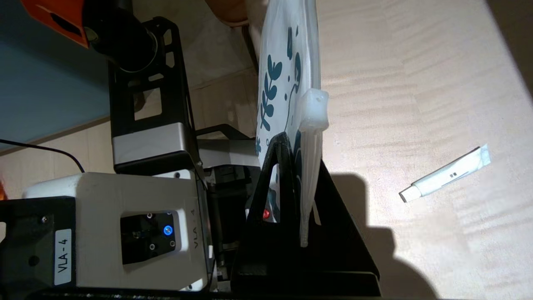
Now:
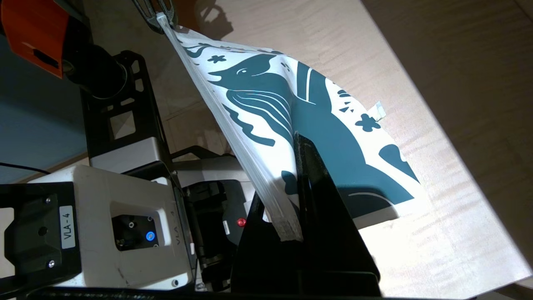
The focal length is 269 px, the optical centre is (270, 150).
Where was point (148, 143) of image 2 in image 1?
[173, 129]
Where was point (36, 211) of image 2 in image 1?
[29, 231]
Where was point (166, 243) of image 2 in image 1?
[183, 248]
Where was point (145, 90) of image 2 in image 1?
[176, 66]
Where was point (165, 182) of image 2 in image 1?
[188, 176]
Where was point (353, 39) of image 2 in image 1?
[456, 43]
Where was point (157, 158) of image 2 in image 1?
[182, 147]
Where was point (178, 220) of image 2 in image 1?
[198, 219]
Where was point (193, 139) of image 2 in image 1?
[223, 113]
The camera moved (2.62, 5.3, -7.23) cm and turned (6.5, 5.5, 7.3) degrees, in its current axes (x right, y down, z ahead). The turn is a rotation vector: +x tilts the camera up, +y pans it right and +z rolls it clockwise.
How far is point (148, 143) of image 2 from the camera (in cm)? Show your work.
Same point in image 1: (173, 129)
Lens distortion: small
With the camera's turn undone = (173, 129) rotated by (-6.5, -5.5, -7.3) degrees = (143, 174)
Parallax in y = 174 − 143 = 31 px
Pixels from centre = 174 − 150 = 24 px
Depth = (focal length × move down − pixels from centre × move ahead) ÷ parallax = (269 × 5.3 − 24 × (-7.23)) ÷ 31 = (1425.7 − (-173.52)) ÷ 31 = 1599.22 ÷ 31 = 51.6 cm
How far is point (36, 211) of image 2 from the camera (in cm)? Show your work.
Same point in image 1: (29, 231)
Lens distortion: small
With the camera's turn undone = (29, 231) rotated by (-6.5, -5.5, -7.3) degrees = (-20, 313)
Parallax in y = 313 − 211 = 102 px
Pixels from centre = 313 − 150 = 163 px
Depth = (focal length × move down − pixels from centre × move ahead) ÷ parallax = (269 × 5.3 − 163 × (-7.23)) ÷ 102 = (1425.7 − (-1178.49)) ÷ 102 = 2604.19 ÷ 102 = 25.5 cm
